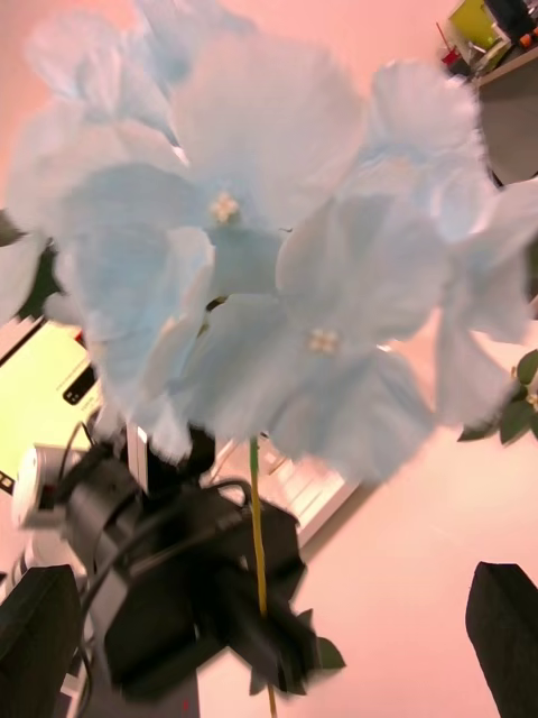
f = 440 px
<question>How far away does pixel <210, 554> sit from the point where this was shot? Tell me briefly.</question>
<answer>About 20.7 cm from the camera.</answer>
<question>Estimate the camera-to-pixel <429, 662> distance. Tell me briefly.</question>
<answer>Roughly 42.2 cm from the viewpoint.</answer>
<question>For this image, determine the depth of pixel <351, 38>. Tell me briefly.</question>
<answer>It's 196.2 cm away.</answer>
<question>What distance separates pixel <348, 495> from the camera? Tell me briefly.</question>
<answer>I'd say 65.2 cm.</answer>
